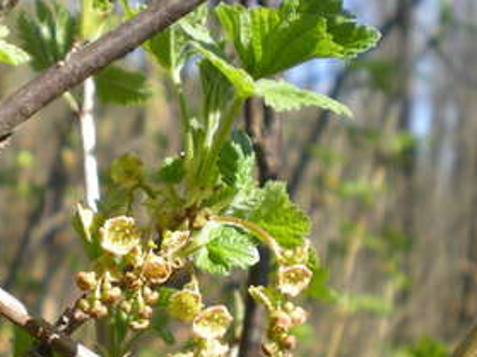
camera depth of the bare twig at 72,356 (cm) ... 27.8
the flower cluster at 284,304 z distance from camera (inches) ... 11.3
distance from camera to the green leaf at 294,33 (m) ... 0.276
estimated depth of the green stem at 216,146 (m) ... 0.281
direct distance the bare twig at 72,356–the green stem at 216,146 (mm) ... 58
